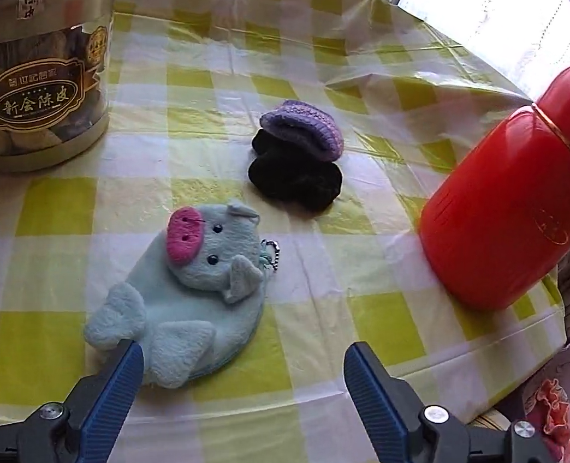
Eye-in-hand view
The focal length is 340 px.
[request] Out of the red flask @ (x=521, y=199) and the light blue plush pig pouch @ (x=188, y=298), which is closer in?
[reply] the light blue plush pig pouch
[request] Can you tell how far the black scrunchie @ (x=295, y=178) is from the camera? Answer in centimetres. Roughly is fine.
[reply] 27 cm
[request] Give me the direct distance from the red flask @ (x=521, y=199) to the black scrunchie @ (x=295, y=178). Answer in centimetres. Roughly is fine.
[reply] 18 cm
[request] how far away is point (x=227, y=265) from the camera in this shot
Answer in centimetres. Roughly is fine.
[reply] 19 cm
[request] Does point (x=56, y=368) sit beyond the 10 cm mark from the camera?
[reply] yes
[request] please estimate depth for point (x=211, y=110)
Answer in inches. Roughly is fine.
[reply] 13 in
